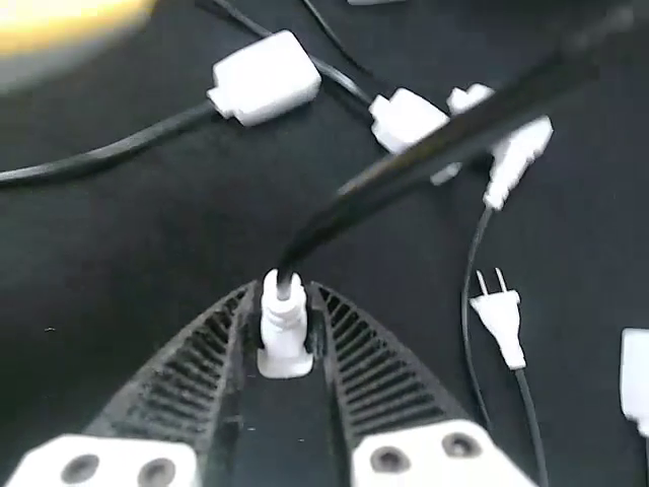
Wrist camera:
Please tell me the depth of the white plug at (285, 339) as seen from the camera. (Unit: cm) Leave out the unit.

12.5

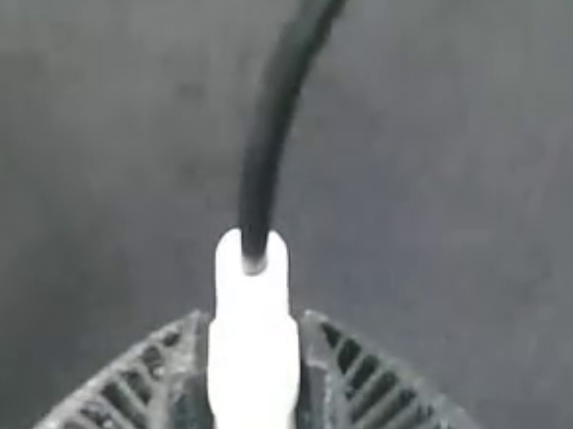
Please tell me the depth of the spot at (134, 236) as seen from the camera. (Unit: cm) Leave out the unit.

19.1

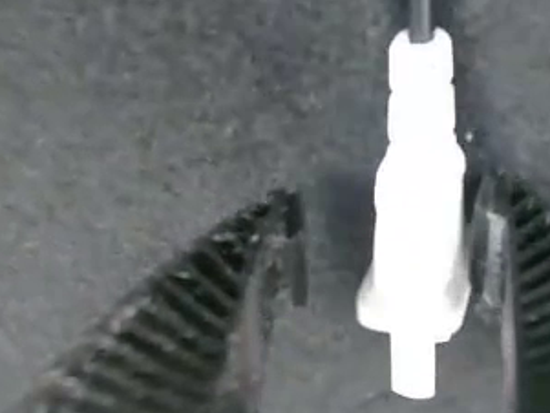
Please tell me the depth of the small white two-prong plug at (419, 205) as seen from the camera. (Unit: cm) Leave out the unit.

11.4

